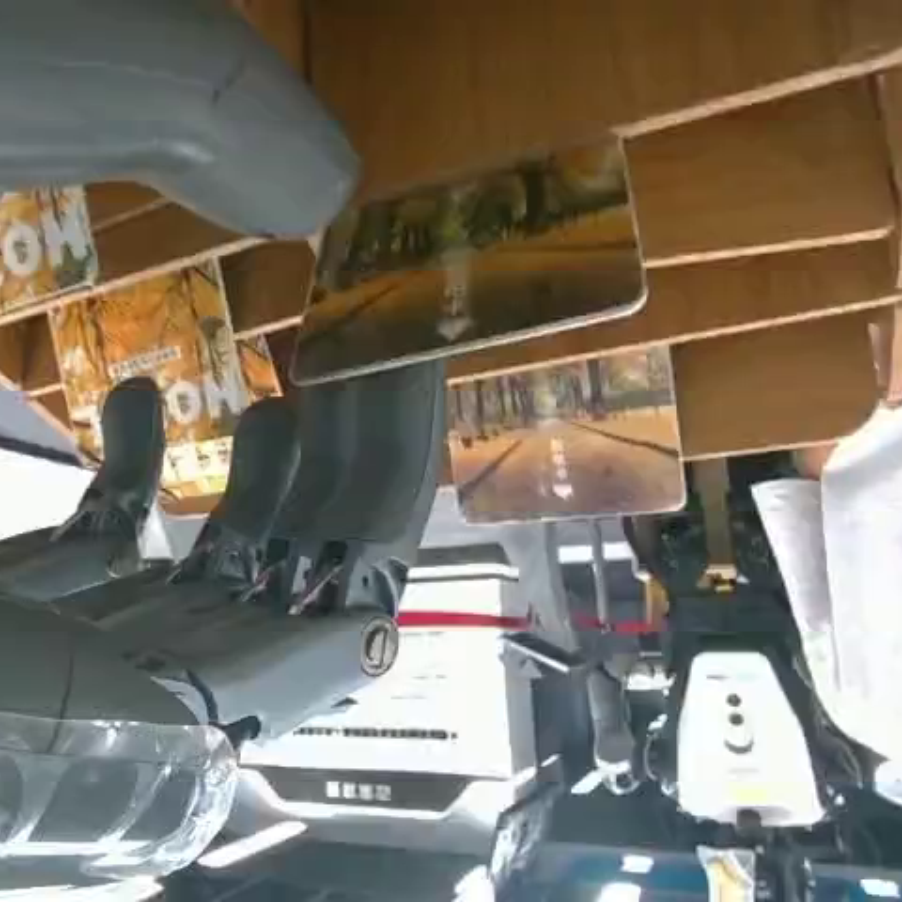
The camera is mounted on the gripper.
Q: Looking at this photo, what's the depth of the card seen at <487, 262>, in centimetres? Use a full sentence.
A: The camera sees the card seen at <487, 262> at a depth of 13.6 cm.
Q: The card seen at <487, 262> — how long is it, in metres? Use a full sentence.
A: Based on the photo, the length of the card seen at <487, 262> is estimated at 0.057 m.
